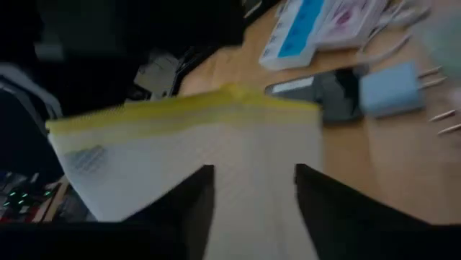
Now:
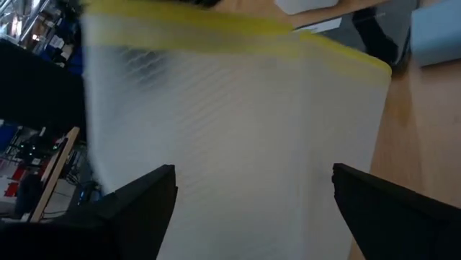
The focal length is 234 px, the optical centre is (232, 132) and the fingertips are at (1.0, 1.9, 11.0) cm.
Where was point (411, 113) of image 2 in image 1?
[371, 154]
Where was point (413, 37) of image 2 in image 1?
[365, 98]
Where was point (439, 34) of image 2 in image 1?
[381, 96]
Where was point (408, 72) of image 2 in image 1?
[365, 123]
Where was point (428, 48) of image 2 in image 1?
[376, 106]
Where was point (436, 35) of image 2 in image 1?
[380, 97]
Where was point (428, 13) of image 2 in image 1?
[374, 78]
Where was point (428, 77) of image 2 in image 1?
[383, 126]
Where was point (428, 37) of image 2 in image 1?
[375, 97]
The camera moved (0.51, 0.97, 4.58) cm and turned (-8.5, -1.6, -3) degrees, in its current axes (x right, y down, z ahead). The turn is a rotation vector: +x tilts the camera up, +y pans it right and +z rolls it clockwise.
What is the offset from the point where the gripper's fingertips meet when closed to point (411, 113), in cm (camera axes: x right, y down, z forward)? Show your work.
Match in image 1: (371, 154)
Lens distortion: small
Without the rotation = (371, 154) rotated by (8.5, 1.6, 3) degrees = (379, 127)
Disparity in x = 379 - 411 = -32 px
Pixels from centre = 379 - 232 = 147 px
Depth = (focal length * move right - pixels from centre * move ahead) / disparity = (234 * 0.51 - 147 * 4.58) / (-32) = (119.34 - 673.26) / (-32) = -553.92 / (-32) = 17.3 cm
Right of the camera ~ 13.5 cm
Down from the camera ~ -1.4 cm
From the fingertips = (right, down, depth) - fingertips = (13.5, -1.4, 17.3) - (1.0, 1.9, 11.0) = (12.5, -3.3, 6.3) cm
Would closing now pinch that exact spot? no
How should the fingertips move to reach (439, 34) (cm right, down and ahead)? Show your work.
Match in image 1: (381, 96)
Lens distortion: small
Without the rotation = (381, 96) rotated by (8.5, 1.6, 3) degrees = (398, 67)
Disparity in x = 398 - 439 = -41 px
Pixels from centre = 398 - 232 = 166 px
Depth = (focal length * move right - pixels from centre * move ahead) / disparity = (234 * 0.51 - 166 * 4.58) / (-41) = (119.34 - 760.28) / (-41) = -640.94 / (-41) = 15.6 cm
Right of the camera ~ 14.0 cm
Down from the camera ~ -6.6 cm
From the fingertips = (right, down, depth) - fingertips = (14.0, -6.6, 15.6) - (1.0, 1.9, 11.0) = (13.0, -8.5, 4.6) cm
Would closing now pinch that exact spot? no
